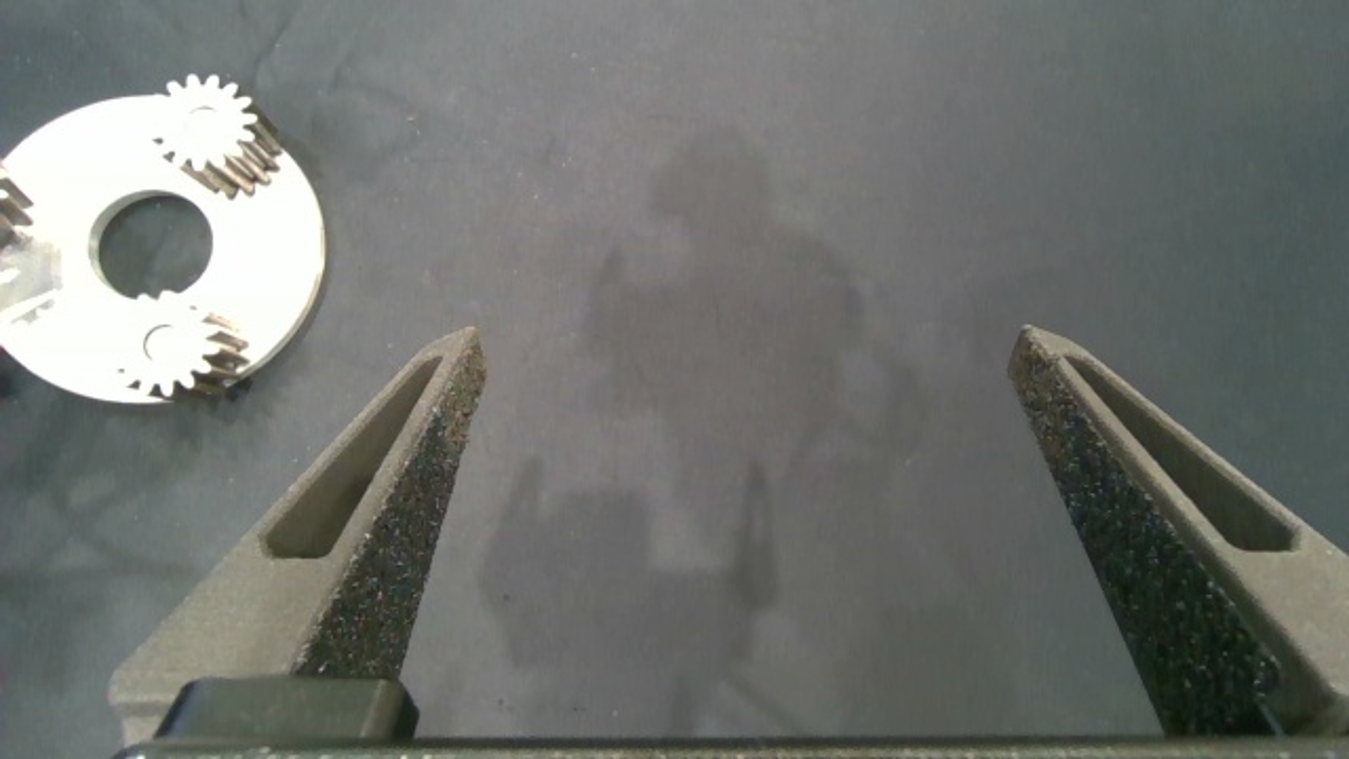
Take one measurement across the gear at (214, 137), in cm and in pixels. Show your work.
Actual size ≈ 4.0 cm
Edges: (190, 173), (243, 97)
Apparent size = sqrt((243 - 190)^2 + (173 - 97)^2) = 93 px
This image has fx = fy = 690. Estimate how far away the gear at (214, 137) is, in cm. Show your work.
Distance = focal length * actual size / apparent size = 690 * 4.0 / 93 = 29.7 cm
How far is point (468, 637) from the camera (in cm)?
30.0
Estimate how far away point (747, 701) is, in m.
0.311
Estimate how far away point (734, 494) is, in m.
0.324
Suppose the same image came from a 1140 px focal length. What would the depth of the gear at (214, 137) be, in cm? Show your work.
Distance = focal length * actual size / apparent size = 1140 * 4.0 / 93 = 49.0 cm
